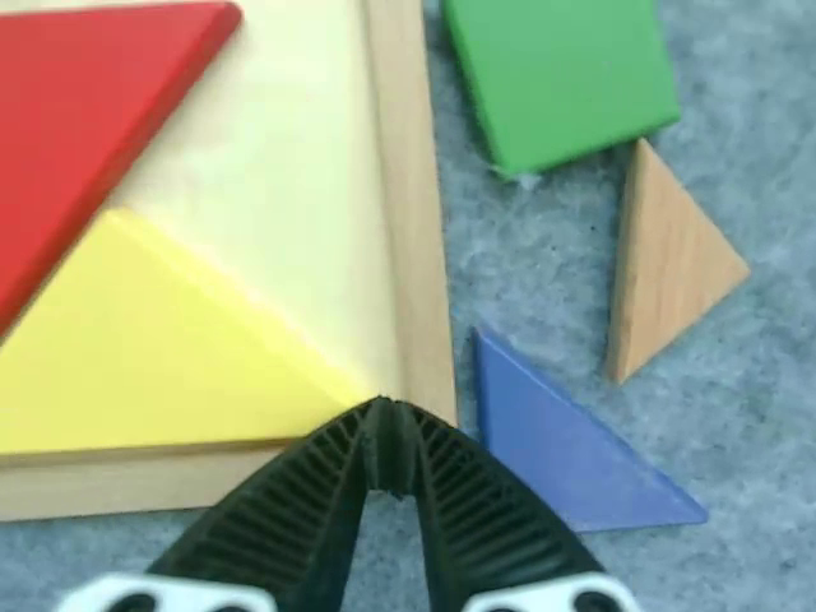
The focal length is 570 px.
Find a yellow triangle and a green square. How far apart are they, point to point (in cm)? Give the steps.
Yellow triangle: at (140, 349), depth ≈ 11.5 cm
Green square: at (568, 77), depth ≈ 10.5 cm
Offset in the image plane ≈ 9.7 cm
Depth offset = 11.5 − 10.5 = 1.0 cm
Straight-line distance = √(offset in the image plane² + depth offset²) = √(9.7² + 1.0²) = 9.8 cm
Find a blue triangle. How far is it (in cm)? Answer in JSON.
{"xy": [590, 477], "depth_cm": 11.9}
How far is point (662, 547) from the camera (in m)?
0.129
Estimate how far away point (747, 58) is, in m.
0.104
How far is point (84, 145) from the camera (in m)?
0.110
